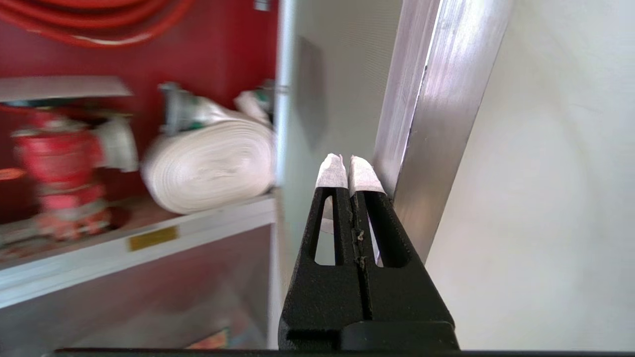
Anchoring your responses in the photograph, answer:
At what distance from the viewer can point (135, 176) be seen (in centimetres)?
73.0

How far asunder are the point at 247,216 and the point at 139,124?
0.305 meters

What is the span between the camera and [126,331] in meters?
0.711

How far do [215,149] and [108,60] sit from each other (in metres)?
0.252

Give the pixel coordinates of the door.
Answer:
(427, 123)

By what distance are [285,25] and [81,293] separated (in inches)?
25.58

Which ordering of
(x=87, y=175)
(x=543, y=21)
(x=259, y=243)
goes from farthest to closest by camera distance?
(x=259, y=243)
(x=87, y=175)
(x=543, y=21)

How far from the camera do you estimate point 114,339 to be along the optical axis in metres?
0.701

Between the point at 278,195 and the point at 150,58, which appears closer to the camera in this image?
the point at 150,58

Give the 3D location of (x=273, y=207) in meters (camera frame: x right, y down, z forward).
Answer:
(-0.110, 0.068, 0.794)

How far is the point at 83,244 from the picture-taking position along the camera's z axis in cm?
58.0

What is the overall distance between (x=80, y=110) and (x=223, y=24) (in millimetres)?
324

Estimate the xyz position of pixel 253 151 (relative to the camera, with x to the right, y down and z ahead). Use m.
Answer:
(-0.146, -0.064, 0.728)

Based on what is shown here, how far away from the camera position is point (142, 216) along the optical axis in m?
0.671

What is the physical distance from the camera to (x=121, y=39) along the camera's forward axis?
1.813 feet

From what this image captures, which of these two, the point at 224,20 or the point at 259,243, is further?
the point at 259,243

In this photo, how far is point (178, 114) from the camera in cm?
61.2

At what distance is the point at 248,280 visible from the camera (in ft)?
2.853
